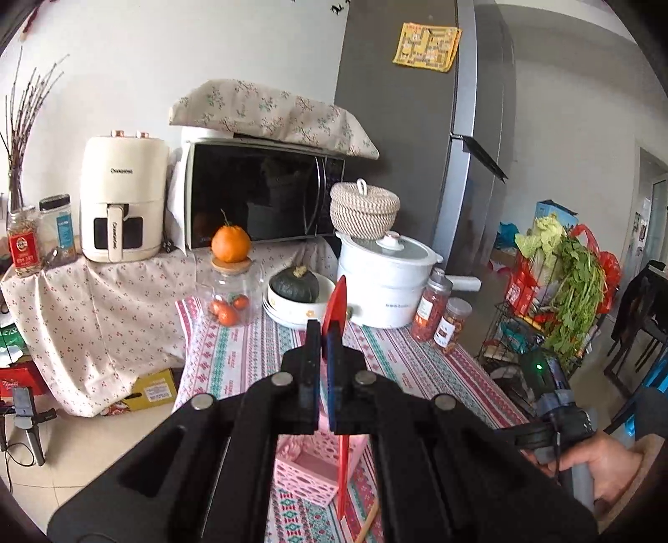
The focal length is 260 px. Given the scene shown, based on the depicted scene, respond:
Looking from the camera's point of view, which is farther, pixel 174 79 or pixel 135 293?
pixel 174 79

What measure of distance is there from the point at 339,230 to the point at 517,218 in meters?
2.635

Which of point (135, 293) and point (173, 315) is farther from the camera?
point (173, 315)

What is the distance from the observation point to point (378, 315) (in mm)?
542

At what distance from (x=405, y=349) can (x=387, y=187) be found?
21.61 inches

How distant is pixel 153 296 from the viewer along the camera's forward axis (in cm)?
52.1

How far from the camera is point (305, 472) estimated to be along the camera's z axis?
167 mm

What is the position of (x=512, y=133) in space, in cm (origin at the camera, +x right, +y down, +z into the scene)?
(99.7, -68.3, 94.7)

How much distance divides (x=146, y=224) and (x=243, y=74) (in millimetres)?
616

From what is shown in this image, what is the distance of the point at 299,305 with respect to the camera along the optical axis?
48.8 cm

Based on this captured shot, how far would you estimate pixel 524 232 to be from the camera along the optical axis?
213.1 centimetres

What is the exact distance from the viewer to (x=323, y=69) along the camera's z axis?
0.861m

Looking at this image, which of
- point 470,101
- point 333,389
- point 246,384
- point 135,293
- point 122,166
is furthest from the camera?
point 470,101

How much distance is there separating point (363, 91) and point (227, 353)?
966 mm

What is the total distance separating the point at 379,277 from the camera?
1.677ft

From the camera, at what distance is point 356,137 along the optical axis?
672 mm

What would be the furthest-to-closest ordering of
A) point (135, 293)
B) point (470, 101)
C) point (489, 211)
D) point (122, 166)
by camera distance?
point (489, 211)
point (470, 101)
point (135, 293)
point (122, 166)

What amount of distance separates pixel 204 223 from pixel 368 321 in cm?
42.5

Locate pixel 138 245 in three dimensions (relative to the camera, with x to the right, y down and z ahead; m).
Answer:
(-0.423, -0.040, 0.481)

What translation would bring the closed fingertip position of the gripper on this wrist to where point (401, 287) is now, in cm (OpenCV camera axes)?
(16.3, 1.7, 38.2)

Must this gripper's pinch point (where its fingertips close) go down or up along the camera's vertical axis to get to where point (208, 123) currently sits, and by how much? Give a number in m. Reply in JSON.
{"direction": "up", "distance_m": 0.300}

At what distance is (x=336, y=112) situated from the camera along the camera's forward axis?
24.43 inches

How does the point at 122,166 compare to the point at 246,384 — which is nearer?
the point at 246,384

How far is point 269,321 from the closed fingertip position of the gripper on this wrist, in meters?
0.430

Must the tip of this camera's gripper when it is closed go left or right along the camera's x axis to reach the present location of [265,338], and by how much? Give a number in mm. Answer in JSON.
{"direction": "left", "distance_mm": 111}

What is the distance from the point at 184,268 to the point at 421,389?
58.2cm

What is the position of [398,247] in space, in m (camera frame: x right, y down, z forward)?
(0.173, -0.036, 0.570)
